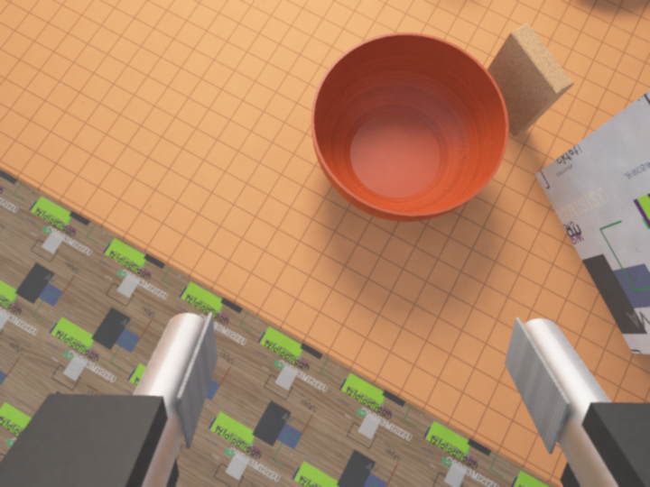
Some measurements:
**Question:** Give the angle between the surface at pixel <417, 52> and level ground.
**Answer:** 82 deg

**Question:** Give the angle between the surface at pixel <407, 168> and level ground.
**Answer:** 0 deg

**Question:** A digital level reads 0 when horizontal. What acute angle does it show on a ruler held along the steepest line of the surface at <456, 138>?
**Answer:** 47 deg

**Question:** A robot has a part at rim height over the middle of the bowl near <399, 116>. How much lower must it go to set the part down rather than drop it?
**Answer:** 5 centimeters

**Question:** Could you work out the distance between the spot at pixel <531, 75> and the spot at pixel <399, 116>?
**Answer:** 9 centimeters

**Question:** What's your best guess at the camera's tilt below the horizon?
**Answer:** 78 deg

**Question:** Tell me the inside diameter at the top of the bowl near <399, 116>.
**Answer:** 11 centimeters

